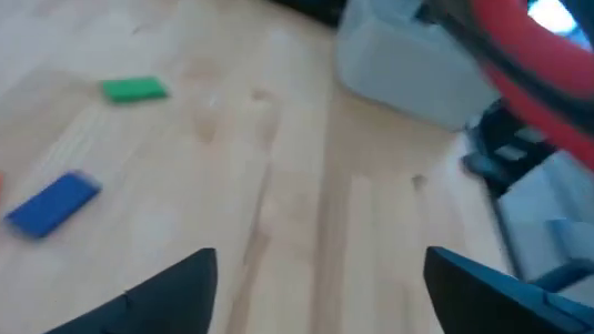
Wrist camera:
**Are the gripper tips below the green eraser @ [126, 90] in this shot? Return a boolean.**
true

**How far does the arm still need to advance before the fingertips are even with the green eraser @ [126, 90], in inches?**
approx. 7.7 inches

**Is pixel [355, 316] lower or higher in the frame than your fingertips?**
lower

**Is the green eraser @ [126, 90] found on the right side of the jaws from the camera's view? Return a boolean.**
false

